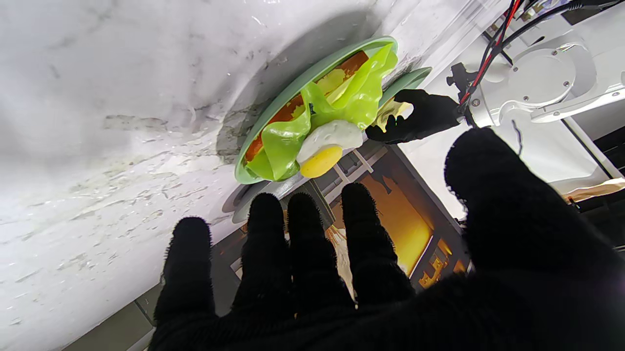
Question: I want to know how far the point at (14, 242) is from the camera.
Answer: 5.0in

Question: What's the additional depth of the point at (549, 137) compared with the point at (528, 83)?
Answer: 52.4in

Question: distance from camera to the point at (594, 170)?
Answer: 64.3in

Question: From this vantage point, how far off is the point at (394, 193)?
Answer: 43.9in

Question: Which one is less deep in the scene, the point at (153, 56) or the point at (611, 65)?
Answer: the point at (153, 56)

